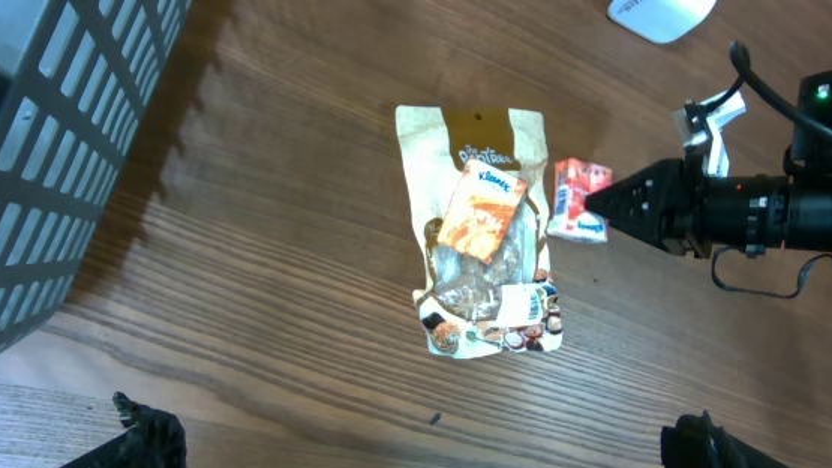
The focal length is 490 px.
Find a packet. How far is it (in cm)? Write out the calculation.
Location: (487, 300)
Endpoints: (468, 109), (491, 353)
Size in the image = √((491 - 468)² + (353 - 109)²) = 245 px
Physical size ≈ 22.1 cm
Depth = focal length · physical size / size in the image = 490 · 22.1 / 245 = 44.2 cm
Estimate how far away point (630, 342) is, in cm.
51.7
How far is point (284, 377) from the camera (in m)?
0.400
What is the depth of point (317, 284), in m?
0.407
